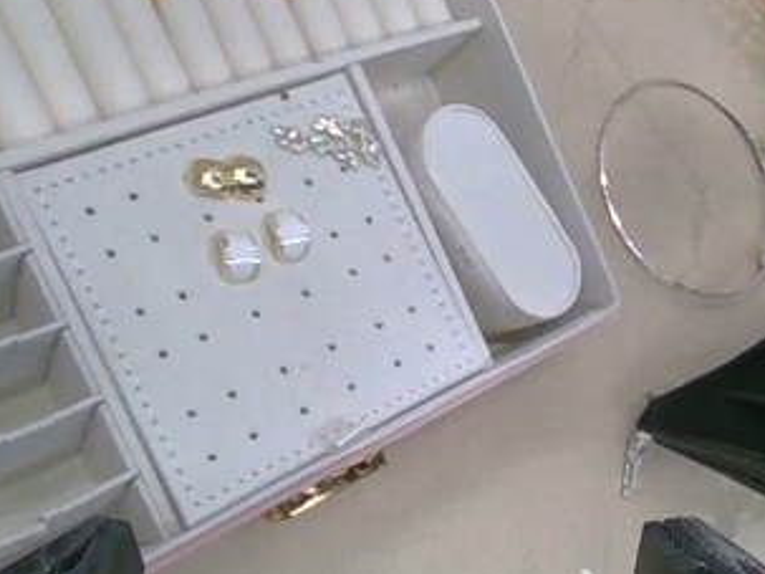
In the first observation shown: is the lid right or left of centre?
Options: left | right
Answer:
right
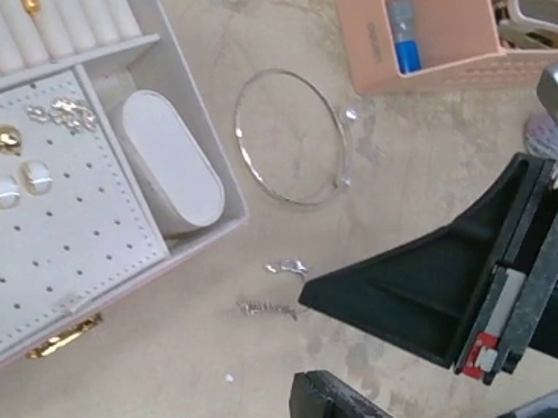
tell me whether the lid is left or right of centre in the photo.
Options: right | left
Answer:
left
